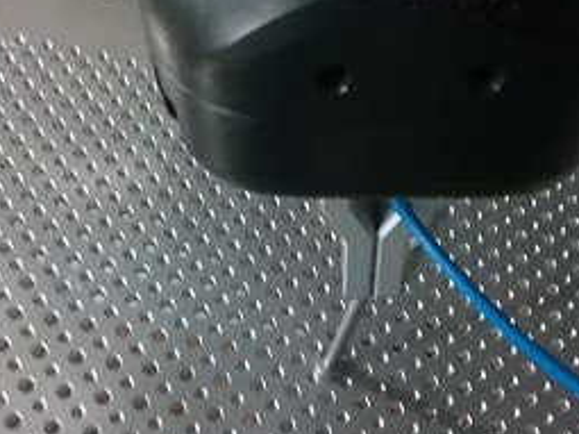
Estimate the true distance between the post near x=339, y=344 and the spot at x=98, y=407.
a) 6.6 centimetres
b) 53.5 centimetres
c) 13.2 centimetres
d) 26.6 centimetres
c)
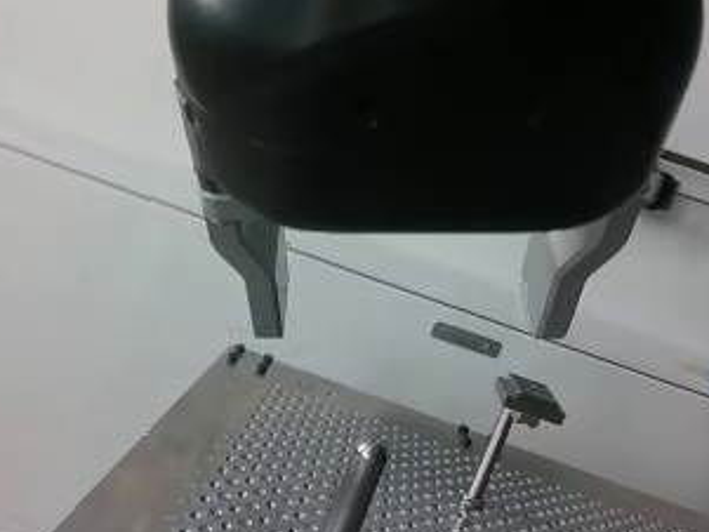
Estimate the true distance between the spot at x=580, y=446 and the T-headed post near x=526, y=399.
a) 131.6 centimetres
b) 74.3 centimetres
b)
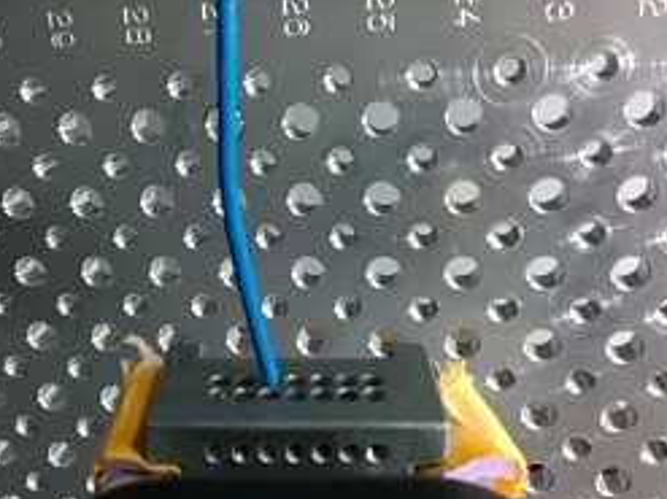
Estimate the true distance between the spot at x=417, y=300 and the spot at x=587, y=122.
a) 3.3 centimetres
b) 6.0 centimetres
b)
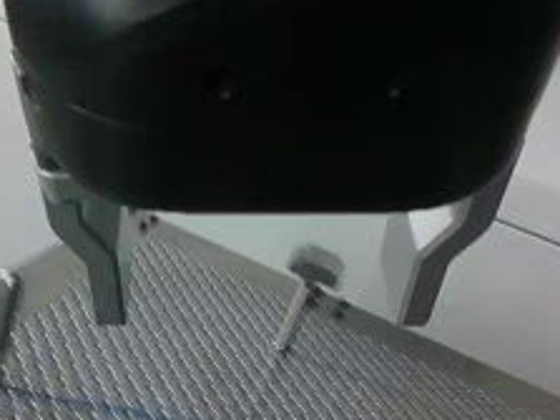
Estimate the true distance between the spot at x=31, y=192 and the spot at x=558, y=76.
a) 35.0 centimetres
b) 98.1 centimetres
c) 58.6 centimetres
b)
